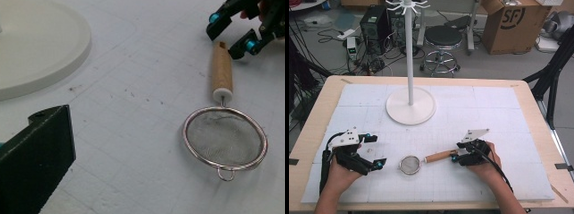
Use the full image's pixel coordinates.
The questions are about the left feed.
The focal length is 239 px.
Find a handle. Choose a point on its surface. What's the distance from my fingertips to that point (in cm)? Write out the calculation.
Where the fingertips would meet: pixel (185, 116), depth ≈ 11.2 cm
Handle: pixel (222, 70), depth ≈ 26.4 cm
Forward = object depth − fingertip depth = 26.4 − 11.2 = 15.2 cm
Right of the fingertips ≈ 5.6 cm
Down from the fingertips ≈ -4.2 cm
Total distance = √(forward² + right² + down²) = √(15.2² + 5.6² + (-4.2)²) = 16.7 cm
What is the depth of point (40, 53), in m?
0.247
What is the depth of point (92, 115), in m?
0.209
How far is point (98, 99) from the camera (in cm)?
22.5
